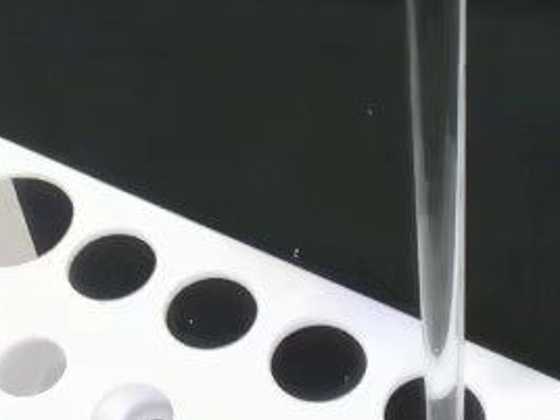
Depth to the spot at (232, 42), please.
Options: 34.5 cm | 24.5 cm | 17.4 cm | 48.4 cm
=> 48.4 cm
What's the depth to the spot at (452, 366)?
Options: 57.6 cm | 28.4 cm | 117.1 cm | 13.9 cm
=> 28.4 cm
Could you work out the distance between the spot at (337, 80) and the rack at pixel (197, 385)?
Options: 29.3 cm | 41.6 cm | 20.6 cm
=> 20.6 cm
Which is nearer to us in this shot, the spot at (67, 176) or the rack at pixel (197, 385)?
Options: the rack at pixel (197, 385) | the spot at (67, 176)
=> the rack at pixel (197, 385)
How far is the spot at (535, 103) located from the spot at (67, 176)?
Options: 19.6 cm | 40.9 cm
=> 19.6 cm
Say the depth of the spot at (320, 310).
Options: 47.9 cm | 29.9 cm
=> 29.9 cm
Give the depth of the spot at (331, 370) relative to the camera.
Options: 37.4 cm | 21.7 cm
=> 37.4 cm
